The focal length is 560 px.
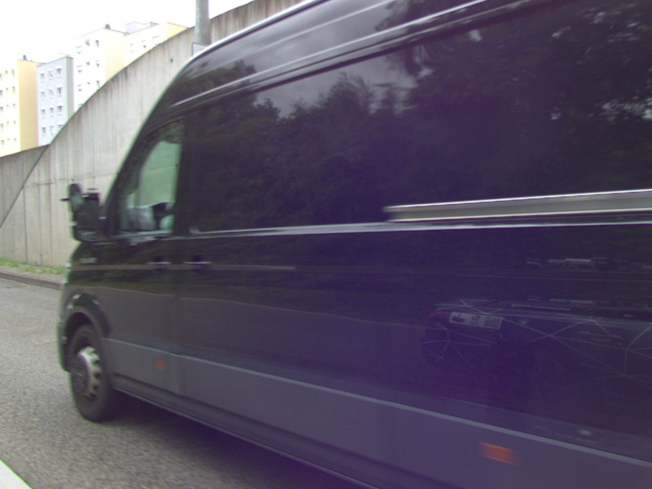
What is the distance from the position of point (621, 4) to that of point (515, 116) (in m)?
0.45

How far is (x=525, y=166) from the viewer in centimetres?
179

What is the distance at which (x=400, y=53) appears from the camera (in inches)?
86.3

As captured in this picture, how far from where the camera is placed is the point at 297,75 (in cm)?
248

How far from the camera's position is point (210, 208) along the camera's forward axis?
11.1 feet

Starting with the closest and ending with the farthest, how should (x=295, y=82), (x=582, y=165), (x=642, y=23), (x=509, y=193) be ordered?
1. (x=642, y=23)
2. (x=582, y=165)
3. (x=509, y=193)
4. (x=295, y=82)

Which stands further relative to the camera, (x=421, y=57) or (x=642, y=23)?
(x=421, y=57)

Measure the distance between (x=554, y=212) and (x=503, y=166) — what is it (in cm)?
27

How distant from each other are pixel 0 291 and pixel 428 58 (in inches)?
525

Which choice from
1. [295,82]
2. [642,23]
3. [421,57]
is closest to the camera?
[642,23]

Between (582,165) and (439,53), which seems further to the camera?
(439,53)

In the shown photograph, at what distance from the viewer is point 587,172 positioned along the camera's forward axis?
1.69m

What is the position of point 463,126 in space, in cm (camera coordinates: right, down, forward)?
(51, -42, 199)

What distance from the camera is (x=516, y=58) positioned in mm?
1799

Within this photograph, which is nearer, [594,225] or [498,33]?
[594,225]

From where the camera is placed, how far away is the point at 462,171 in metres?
2.14

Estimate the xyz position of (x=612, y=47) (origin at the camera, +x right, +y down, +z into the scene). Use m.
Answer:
(0.86, -0.57, 1.55)

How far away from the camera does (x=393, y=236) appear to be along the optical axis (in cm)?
212

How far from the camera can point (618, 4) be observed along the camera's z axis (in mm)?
1624

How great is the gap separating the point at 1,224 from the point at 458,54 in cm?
2024

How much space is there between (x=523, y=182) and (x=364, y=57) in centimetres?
86

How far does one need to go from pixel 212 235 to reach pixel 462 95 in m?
1.76

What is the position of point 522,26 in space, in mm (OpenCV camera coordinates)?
(698, -750, 1871)
